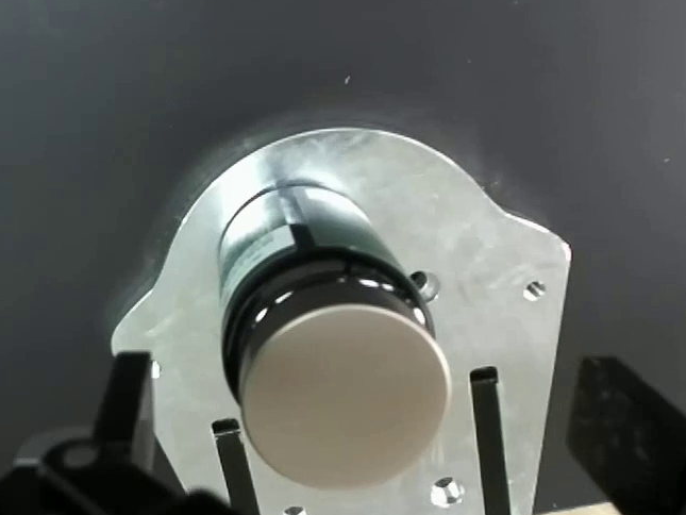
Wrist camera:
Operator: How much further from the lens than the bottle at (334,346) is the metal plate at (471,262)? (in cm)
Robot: Roughly 12.7 cm.
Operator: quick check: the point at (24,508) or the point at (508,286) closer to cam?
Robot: Pretty sure it's the point at (24,508).
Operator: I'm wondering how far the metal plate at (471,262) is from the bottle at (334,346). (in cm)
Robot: About 13.9 cm apart.
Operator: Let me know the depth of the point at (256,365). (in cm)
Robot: The depth is 19.7 cm.
